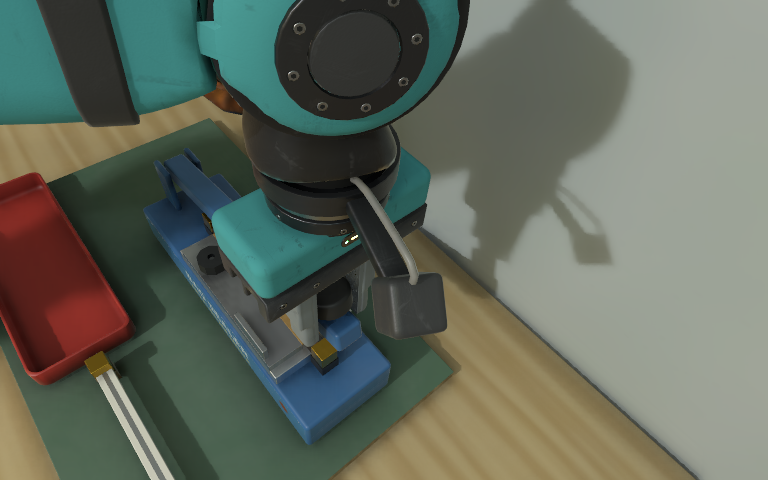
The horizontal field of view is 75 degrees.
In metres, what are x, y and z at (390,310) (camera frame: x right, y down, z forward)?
(0.002, 0.027, 0.192)

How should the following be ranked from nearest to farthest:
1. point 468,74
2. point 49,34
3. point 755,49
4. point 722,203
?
point 49,34 → point 755,49 → point 722,203 → point 468,74

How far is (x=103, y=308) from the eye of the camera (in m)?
0.50

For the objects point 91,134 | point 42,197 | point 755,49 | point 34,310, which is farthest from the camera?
point 91,134

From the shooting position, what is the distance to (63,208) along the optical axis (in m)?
0.58

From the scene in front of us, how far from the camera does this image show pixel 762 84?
275 mm

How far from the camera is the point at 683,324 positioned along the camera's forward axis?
39.2 cm

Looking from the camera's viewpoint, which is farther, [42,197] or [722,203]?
[42,197]

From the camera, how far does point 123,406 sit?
426mm

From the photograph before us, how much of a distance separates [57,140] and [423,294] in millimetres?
669

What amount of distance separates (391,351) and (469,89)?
259 millimetres

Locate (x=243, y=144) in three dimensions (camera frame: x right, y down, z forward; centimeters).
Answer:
(-19.2, -13.1, 68.8)

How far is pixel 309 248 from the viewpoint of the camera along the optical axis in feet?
0.78

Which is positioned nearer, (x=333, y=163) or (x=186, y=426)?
(x=333, y=163)

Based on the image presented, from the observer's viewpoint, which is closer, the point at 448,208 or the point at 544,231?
the point at 544,231

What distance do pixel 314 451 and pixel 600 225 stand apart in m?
0.31

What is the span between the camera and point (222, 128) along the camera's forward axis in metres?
0.70

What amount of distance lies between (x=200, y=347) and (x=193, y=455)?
0.331ft

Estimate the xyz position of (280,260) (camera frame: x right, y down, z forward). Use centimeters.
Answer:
(-4.7, 0.9, 23.0)

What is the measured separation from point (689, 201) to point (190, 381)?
17.14 inches

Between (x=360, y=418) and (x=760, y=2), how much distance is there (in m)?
0.41

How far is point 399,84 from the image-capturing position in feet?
0.54

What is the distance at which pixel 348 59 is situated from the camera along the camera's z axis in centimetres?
15.1
